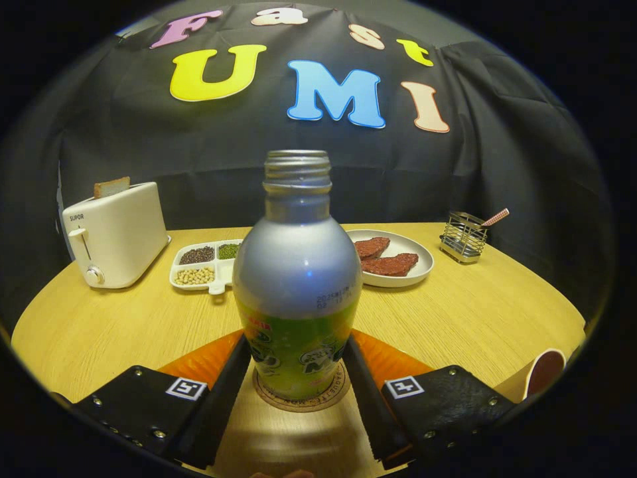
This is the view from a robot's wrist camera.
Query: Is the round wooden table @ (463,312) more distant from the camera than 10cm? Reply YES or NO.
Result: YES
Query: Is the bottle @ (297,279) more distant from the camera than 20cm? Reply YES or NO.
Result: NO
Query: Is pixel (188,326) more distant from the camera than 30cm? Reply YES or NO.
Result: NO
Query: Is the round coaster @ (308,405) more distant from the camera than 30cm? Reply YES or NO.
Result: NO
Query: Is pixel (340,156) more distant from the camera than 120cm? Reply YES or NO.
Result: NO
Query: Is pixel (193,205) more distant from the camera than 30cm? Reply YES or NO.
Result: YES
